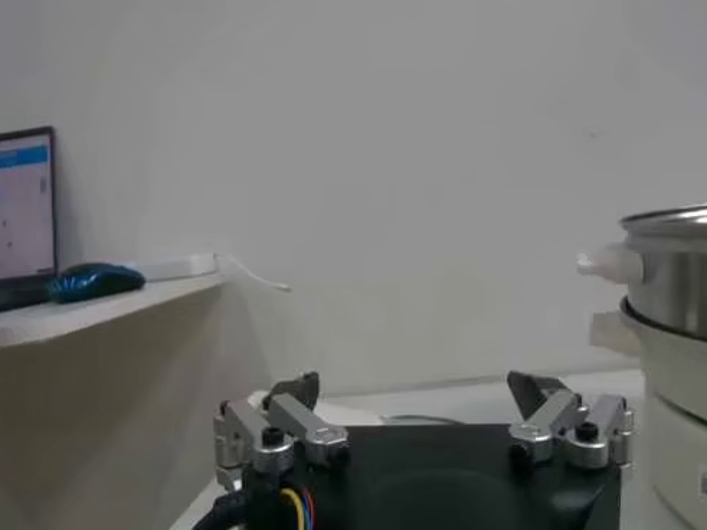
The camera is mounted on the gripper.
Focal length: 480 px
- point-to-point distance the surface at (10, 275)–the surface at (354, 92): 0.598 m.
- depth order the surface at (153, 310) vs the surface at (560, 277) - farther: The surface at (153, 310).
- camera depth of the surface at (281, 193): 0.715 m.
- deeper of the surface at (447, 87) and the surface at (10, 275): The surface at (10, 275).
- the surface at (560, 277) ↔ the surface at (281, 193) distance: 0.421 m.
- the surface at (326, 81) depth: 0.688 m.
